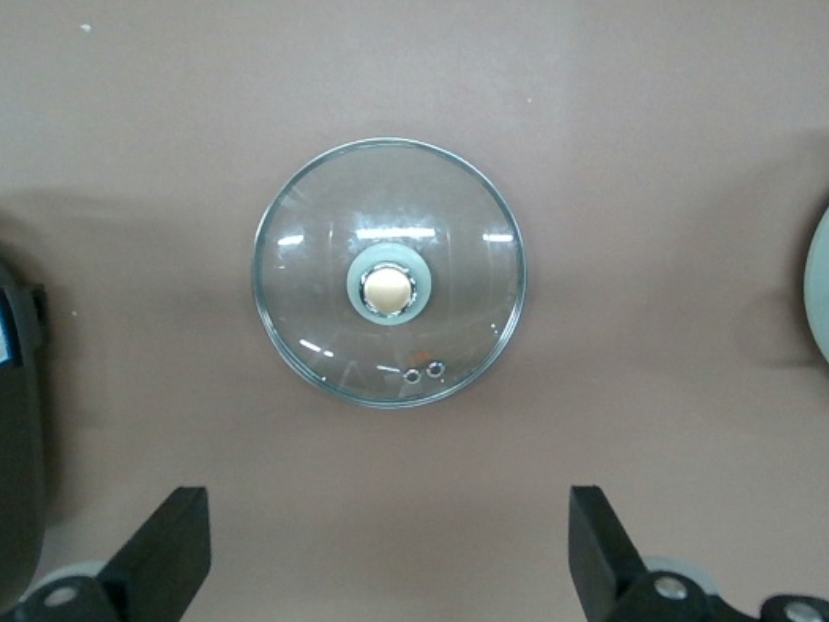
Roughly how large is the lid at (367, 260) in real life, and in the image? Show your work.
Physical size ≈ 23.9 cm
Endpoints: (266, 210), (511, 332)
Apparent size = √((511 − 266)² + (332 − 210)²) = 274 px
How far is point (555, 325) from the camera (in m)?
0.55
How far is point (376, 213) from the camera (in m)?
0.53
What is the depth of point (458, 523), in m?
0.58
